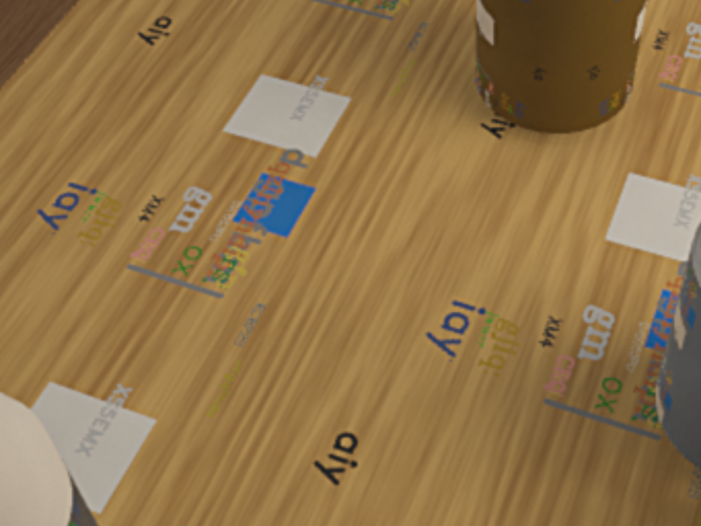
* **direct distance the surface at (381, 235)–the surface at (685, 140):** 7in
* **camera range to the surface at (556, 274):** 21in
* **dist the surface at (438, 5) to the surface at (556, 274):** 8in
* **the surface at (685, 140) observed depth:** 23in
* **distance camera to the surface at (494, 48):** 22in
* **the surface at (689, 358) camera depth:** 17in
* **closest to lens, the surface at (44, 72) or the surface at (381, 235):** the surface at (381, 235)
